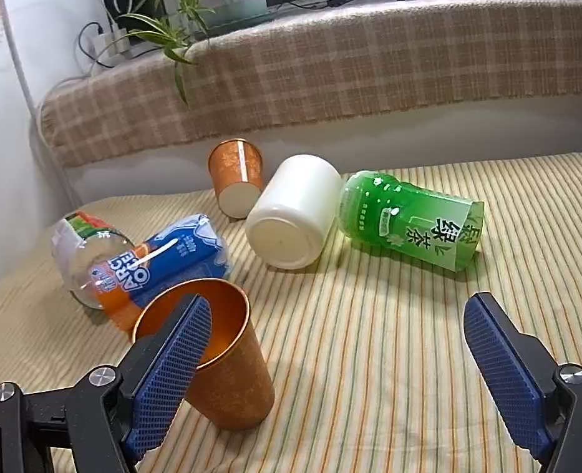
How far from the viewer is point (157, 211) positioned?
0.52 metres

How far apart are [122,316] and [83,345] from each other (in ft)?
0.25

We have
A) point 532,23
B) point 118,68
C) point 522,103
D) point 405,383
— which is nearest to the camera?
point 405,383

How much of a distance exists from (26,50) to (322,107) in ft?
1.88

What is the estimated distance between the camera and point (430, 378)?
227mm

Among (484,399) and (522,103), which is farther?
(522,103)

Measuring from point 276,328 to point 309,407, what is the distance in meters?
0.08

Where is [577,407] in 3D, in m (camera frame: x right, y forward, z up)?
(0.056, 0.057, -0.037)

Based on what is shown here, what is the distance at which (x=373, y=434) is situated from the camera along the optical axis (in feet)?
0.68

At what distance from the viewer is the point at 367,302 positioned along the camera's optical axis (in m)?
0.30

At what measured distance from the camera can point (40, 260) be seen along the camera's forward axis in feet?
1.58

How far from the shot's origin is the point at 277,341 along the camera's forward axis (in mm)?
287

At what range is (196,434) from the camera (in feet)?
0.76

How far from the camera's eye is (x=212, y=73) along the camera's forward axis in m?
0.47

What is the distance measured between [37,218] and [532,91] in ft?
2.69

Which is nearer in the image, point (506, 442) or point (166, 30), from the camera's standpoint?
point (506, 442)

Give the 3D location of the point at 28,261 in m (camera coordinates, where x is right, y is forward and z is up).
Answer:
(-0.402, 0.487, -0.050)

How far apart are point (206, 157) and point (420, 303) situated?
39.0 cm

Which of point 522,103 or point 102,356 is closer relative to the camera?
point 102,356

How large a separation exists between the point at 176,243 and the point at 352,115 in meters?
0.28

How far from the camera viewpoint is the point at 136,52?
0.75 meters

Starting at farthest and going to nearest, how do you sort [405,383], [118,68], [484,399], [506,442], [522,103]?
[118,68] → [522,103] → [405,383] → [484,399] → [506,442]

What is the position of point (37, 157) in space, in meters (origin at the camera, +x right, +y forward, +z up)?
(-0.481, 0.596, 0.130)
